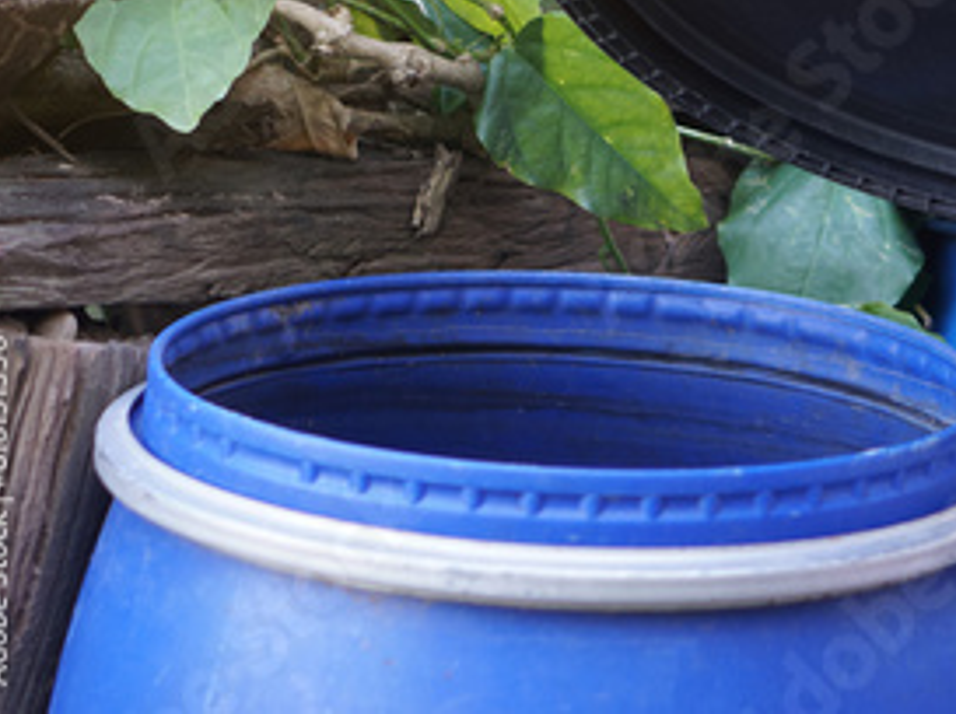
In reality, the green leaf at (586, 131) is 0.07 metres wide.
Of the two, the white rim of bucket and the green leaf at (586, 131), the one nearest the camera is the white rim of bucket.
